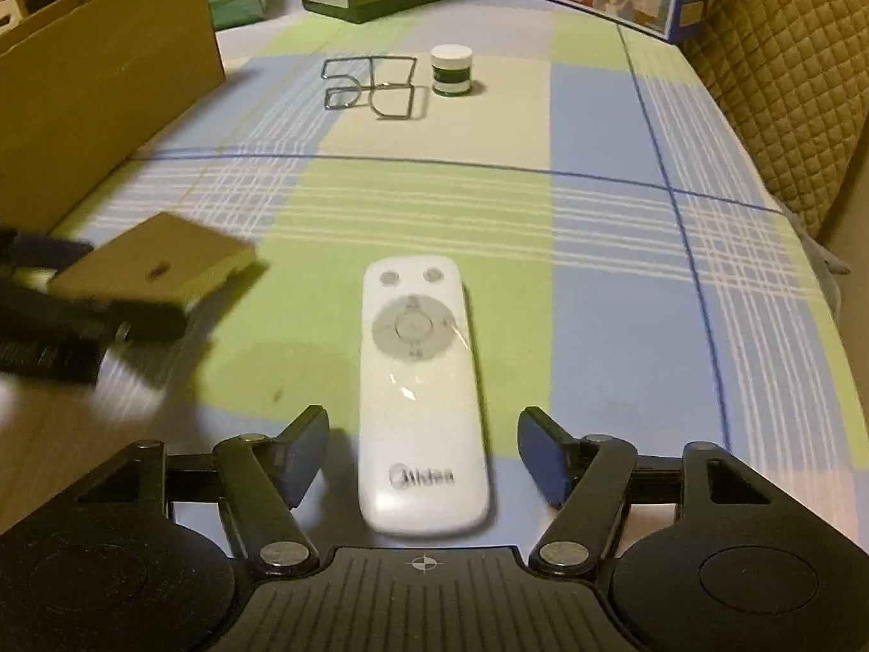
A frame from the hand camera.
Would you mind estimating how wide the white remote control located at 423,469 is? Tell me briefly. Probably around 4.1 centimeters.
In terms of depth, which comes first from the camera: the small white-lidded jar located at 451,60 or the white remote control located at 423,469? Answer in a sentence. Pretty sure it's the white remote control.
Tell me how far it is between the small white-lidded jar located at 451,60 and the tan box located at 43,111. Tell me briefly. Estimated: 28.8 centimeters.
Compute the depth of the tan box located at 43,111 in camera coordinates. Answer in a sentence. The tan box located at 43,111 sits about 22.2 centimeters away.
